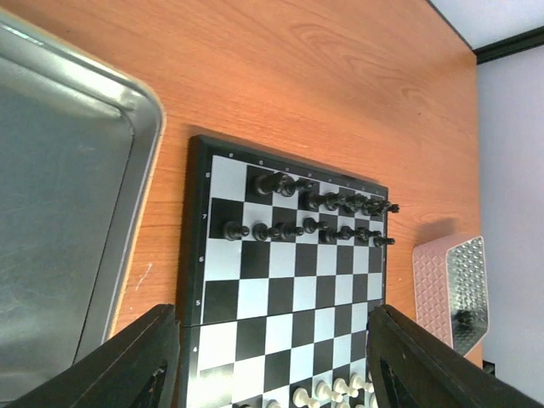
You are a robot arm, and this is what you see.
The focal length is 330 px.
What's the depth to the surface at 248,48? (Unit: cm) 30.7 cm.
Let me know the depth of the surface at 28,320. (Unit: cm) 18.6 cm.
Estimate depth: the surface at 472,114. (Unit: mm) 717 mm.
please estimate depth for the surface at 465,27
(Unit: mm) 710 mm.
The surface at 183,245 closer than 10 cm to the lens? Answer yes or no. No.
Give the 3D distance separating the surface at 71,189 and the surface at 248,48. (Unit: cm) 19.9 cm.
